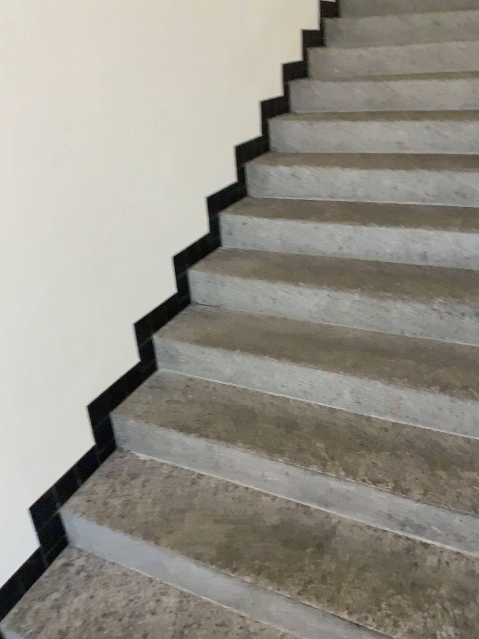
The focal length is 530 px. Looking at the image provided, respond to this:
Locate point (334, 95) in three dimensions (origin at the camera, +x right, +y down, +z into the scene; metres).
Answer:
(0.51, -1.15, 2.80)

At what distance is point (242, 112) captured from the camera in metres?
2.45

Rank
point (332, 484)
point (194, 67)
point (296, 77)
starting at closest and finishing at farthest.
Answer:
point (332, 484) → point (194, 67) → point (296, 77)

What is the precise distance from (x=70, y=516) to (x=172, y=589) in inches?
15.5

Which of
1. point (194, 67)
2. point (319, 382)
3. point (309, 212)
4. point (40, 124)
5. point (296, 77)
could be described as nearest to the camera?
point (40, 124)

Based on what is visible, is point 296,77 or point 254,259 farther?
point 296,77

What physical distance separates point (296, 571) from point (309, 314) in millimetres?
898

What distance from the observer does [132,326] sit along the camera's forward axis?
1.90 meters

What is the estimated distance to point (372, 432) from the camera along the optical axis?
164 centimetres

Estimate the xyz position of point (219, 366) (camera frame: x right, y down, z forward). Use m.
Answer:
(-0.07, 0.20, 1.92)

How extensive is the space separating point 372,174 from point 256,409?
1.21 metres

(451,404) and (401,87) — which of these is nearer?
(451,404)

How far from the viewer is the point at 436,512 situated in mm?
1416

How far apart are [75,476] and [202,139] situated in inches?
53.8

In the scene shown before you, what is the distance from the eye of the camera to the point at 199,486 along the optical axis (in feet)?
5.53

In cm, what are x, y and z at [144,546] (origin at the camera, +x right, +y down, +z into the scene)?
(-27, 69, 156)

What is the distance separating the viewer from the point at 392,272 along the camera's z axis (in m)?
2.00

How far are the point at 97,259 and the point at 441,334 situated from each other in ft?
3.83

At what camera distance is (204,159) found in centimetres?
221

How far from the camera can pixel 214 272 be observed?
7.10 ft

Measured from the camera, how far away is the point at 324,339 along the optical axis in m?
1.88

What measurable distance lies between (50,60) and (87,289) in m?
0.64

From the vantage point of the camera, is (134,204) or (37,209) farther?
(134,204)
